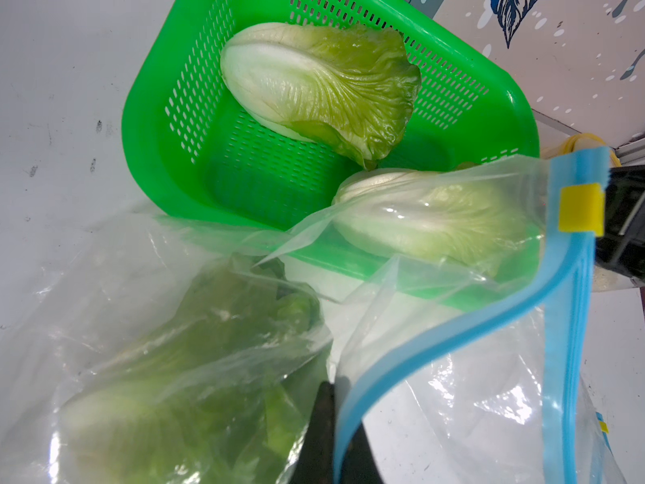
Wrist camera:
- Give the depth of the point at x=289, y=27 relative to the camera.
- Its depth is about 9 in.
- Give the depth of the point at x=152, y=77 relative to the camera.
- Its depth is about 8 in.
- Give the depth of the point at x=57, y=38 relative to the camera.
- Its depth is about 10 in.
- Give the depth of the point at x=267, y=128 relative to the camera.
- Its depth is about 12 in.
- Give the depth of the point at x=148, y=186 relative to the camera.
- Its depth is about 7 in.
